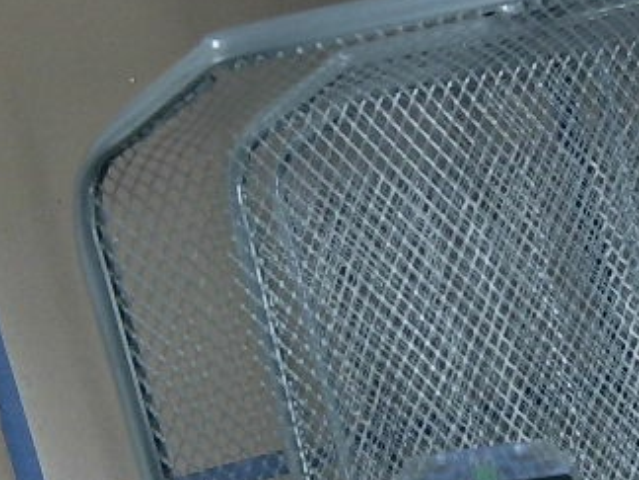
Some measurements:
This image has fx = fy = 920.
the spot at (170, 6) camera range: 35.8 cm
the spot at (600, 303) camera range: 33.9 cm
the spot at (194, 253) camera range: 36.4 cm
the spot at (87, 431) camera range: 37.0 cm
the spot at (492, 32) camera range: 23.1 cm
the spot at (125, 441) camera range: 37.0 cm
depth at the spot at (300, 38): 17.0 cm
